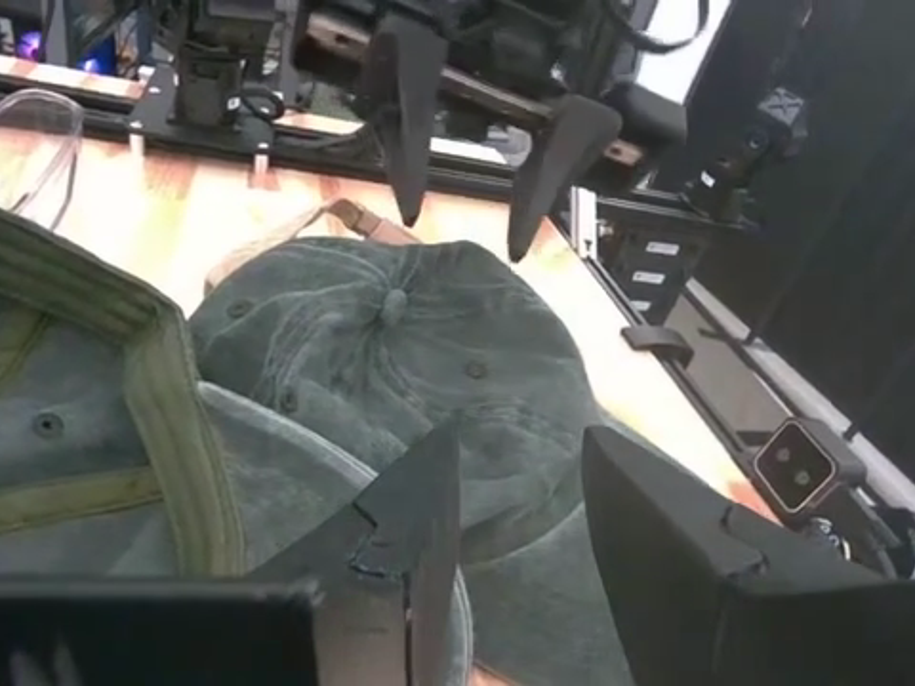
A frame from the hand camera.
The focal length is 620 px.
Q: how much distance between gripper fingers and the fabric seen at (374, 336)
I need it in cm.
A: Something like 15.6 cm.
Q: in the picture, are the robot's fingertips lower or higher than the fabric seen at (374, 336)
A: The robot's fingertips are lower in the picture.
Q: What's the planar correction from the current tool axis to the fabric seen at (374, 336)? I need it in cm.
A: It's 5.0 cm left and 2.7 cm down in the gripper's frame.
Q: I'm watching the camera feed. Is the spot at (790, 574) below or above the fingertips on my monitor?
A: In the shot, the spot at (790, 574) is below the fingertips.
